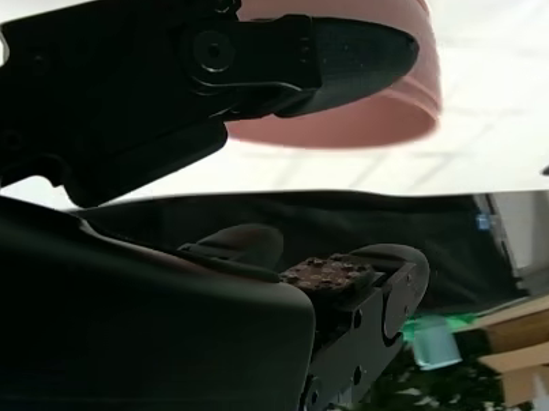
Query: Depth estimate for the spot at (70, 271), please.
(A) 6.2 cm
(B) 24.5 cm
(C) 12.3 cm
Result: (A) 6.2 cm
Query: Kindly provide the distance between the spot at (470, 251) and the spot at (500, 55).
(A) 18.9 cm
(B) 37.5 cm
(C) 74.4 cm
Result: (C) 74.4 cm
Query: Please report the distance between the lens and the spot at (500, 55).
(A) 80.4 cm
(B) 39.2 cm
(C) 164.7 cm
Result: (B) 39.2 cm
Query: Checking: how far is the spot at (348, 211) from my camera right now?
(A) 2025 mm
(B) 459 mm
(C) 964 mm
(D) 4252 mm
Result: (C) 964 mm
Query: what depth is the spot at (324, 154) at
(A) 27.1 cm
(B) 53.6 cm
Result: (B) 53.6 cm
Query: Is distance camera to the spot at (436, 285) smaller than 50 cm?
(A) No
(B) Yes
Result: (A) No
